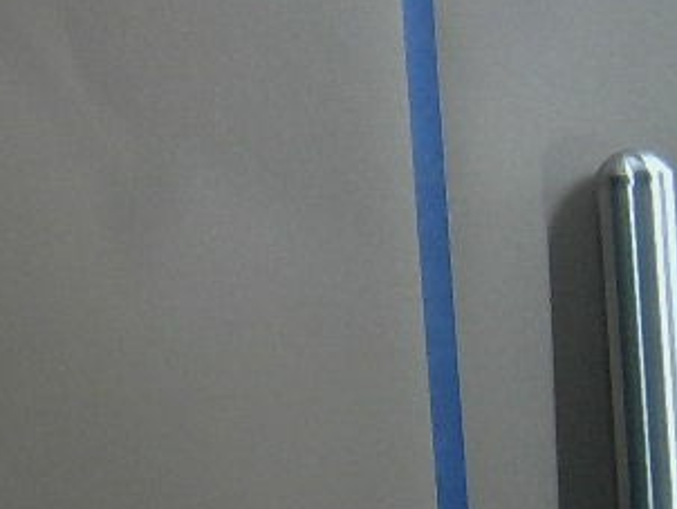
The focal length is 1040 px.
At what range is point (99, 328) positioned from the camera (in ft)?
1.08

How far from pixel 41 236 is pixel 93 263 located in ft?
0.06

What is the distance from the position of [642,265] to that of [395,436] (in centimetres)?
9.3

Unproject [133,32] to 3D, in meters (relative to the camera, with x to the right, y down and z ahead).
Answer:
(-0.066, -0.071, 0.331)

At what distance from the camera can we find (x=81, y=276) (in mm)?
329

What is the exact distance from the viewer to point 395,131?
341 millimetres

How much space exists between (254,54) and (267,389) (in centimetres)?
10.8

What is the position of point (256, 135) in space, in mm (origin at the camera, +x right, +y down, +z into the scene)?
(-26, -38, 336)

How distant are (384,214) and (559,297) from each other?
62 millimetres

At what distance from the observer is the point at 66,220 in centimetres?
32.8

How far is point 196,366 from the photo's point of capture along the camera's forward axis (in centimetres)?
33.3

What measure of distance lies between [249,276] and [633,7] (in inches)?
5.93

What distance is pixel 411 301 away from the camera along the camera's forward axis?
341 mm

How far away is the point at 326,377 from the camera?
0.34m

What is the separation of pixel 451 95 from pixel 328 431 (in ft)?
0.38

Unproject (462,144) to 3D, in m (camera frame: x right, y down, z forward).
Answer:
(0.040, -0.035, 0.343)

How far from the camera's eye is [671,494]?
0.34 meters

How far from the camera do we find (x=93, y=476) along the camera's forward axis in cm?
32.9
